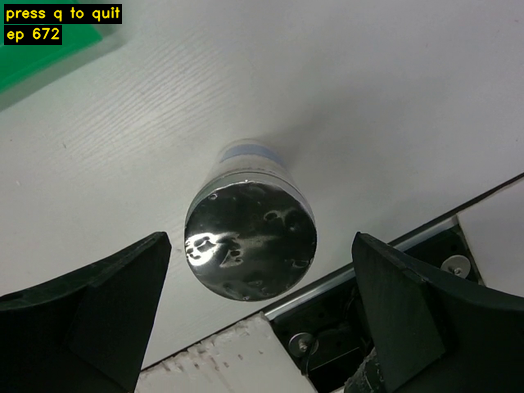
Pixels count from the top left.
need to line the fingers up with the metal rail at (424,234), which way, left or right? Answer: Right.
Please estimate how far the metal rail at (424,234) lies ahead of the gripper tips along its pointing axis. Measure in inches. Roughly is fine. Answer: Roughly 3 inches.
